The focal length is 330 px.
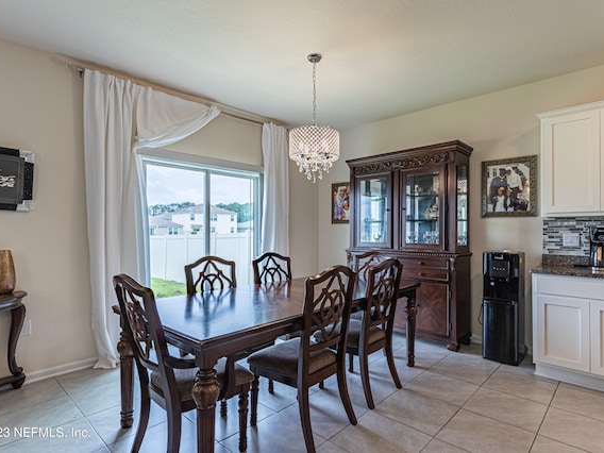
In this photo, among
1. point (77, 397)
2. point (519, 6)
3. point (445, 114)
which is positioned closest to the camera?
point (519, 6)

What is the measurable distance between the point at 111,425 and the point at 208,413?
112 cm

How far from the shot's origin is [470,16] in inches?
86.6

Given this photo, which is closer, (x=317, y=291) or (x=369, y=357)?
(x=317, y=291)

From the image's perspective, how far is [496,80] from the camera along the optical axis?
3.16 meters

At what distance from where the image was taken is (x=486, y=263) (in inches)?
122

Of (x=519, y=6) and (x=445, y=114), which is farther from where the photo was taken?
(x=445, y=114)

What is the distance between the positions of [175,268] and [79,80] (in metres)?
1.95

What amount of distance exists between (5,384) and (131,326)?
163 cm

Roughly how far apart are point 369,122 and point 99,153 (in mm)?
3195

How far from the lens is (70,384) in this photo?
2.67 m

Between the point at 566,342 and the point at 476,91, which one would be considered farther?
the point at 476,91

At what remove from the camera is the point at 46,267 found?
111 inches

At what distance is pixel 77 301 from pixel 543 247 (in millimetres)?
4316

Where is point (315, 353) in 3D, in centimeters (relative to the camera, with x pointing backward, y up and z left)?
(-202, -77, -8)

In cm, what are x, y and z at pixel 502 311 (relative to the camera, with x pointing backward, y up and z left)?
(-299, -77, -184)

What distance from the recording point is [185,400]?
161 centimetres

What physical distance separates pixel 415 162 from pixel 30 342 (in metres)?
3.90

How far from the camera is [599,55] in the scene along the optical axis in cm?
269

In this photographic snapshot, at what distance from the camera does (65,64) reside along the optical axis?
9.52 feet

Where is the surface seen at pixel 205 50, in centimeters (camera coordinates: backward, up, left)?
(-270, 142, 77)

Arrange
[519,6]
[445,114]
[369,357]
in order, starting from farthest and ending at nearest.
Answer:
[445,114] → [369,357] → [519,6]

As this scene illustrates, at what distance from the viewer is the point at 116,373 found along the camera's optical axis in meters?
2.88
